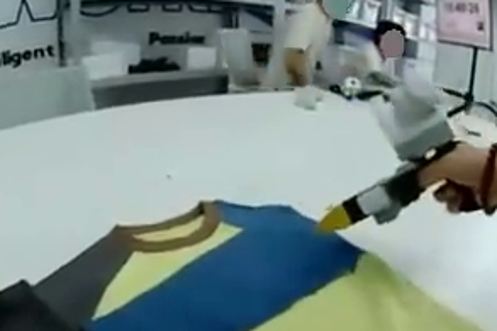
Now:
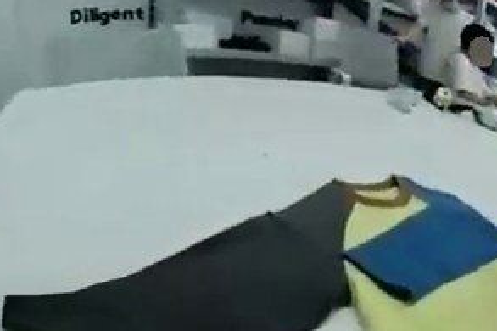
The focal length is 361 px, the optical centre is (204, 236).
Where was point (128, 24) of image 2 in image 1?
[39, 63]
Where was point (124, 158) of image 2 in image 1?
[35, 201]
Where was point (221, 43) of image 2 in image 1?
[130, 69]
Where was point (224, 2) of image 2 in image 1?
[131, 27]
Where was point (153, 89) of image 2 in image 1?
[62, 127]
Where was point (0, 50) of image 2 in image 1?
out of view
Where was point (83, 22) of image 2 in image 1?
out of view
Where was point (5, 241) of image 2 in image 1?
out of view
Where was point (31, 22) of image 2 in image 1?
out of view
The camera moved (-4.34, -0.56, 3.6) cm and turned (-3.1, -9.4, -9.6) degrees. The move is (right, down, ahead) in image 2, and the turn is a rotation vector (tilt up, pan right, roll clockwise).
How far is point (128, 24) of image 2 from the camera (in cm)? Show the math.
Match in image 1: (39, 63)
Lens distortion: too large to triangulate
Depth ≈ 222.4 cm
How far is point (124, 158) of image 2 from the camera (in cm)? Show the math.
Match in image 1: (35, 201)
Lens distortion: too large to triangulate
Depth ≈ 49.9 cm
